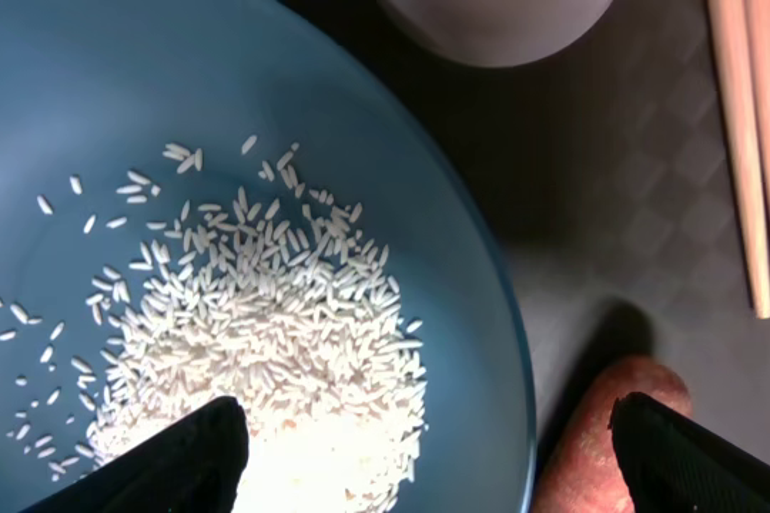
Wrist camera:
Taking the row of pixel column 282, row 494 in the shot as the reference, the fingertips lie above it.
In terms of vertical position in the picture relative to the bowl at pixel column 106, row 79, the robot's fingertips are further down.
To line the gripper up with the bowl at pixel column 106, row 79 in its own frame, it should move 0.088 metres left and 0.061 metres up.
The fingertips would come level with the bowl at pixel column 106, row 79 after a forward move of 0.065 metres.
